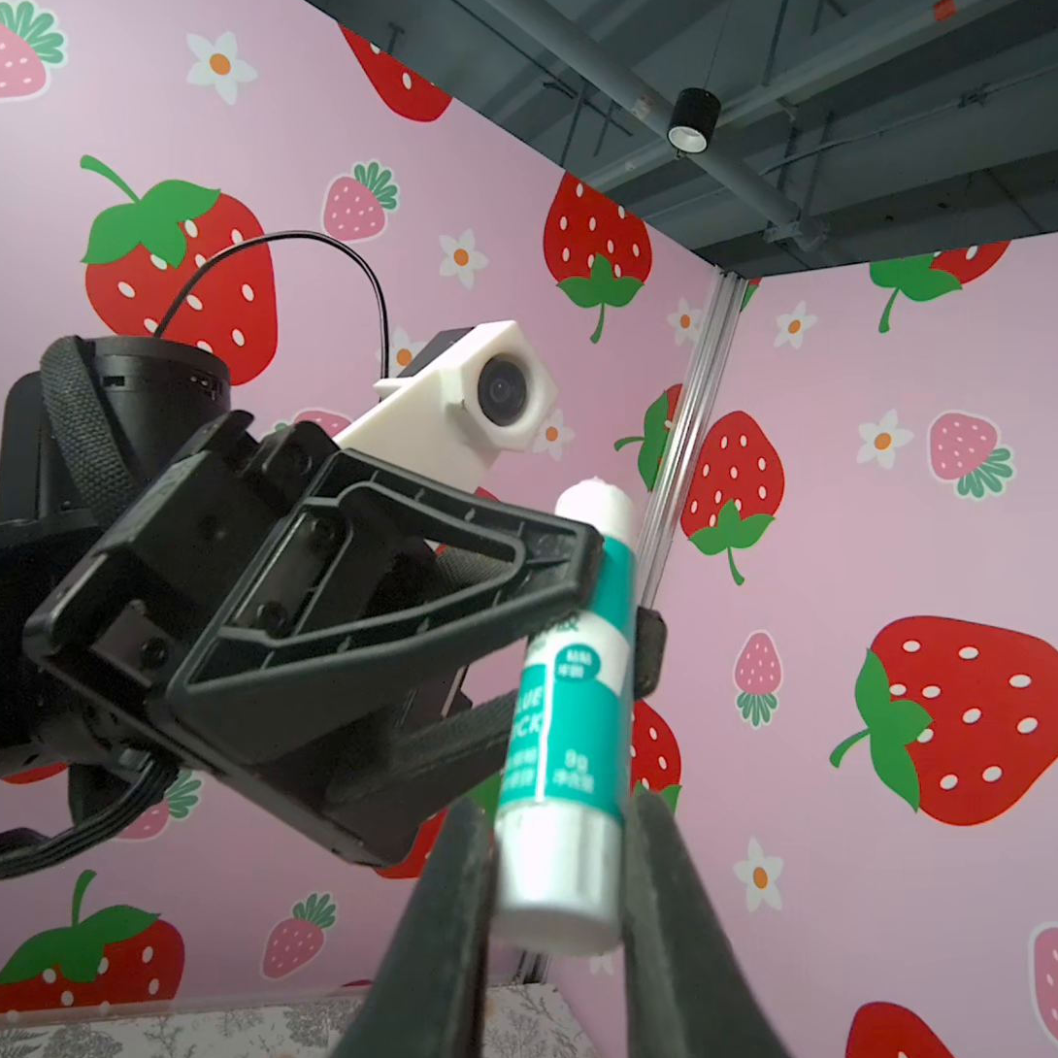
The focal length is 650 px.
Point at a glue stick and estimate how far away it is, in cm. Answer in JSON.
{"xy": [566, 763], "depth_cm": 9.5}
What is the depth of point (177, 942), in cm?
69.8
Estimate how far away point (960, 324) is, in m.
0.686
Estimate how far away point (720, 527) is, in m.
0.880
